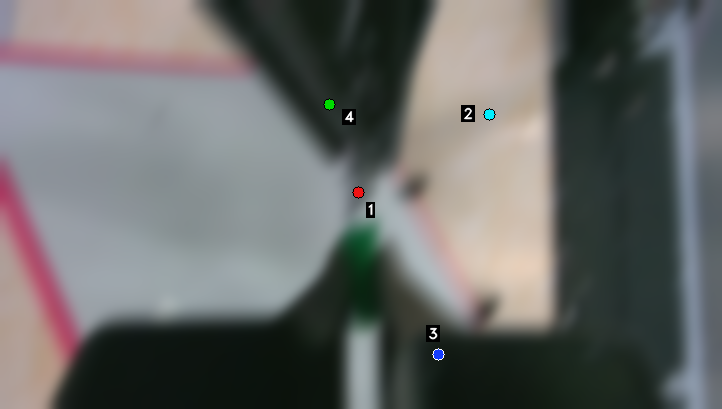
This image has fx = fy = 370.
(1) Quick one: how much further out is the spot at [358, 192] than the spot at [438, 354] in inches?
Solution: 3.0 inches
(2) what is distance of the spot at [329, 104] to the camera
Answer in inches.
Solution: 3.5 inches
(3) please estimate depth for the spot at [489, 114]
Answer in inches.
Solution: 16.1 inches
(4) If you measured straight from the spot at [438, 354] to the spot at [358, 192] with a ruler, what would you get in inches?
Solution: 3.1 inches
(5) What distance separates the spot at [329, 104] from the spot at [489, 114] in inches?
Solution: 14.1 inches
